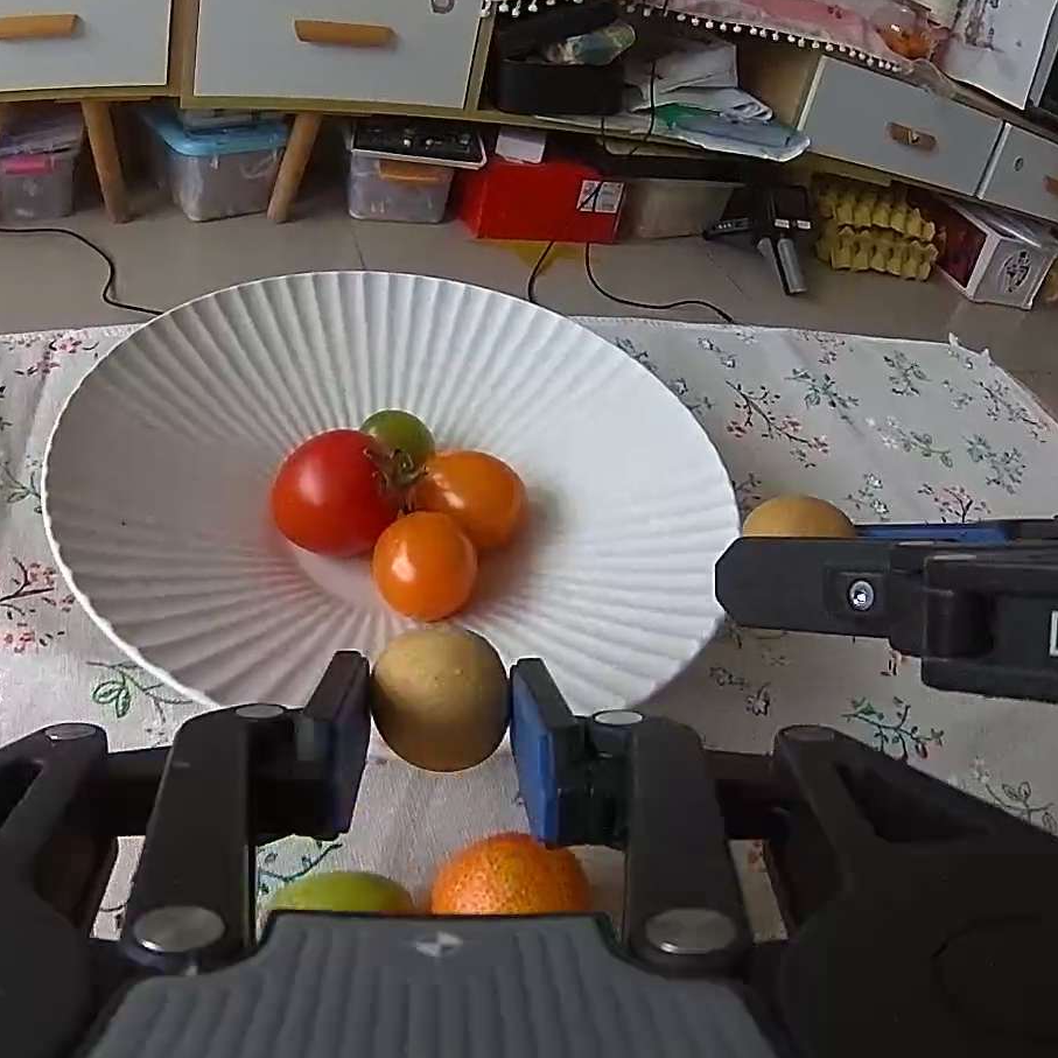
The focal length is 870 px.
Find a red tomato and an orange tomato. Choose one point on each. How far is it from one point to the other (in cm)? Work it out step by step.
Red tomato: at (330, 502), depth ≈ 24.6 cm
Orange tomato: at (420, 560), depth ≈ 23.7 cm
Difference across the image ≈ 3.0 cm
Depth difference = 24.6 − 23.7 = 0.9 cm
Distance = √(difference across the image² + depth difference²) = √(3.0² + 0.9²) = 3.1 cm
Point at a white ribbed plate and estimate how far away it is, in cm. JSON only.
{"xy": [168, 449], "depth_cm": 26.3}
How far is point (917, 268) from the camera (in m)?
1.432
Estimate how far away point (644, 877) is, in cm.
6.9
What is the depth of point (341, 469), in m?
0.248
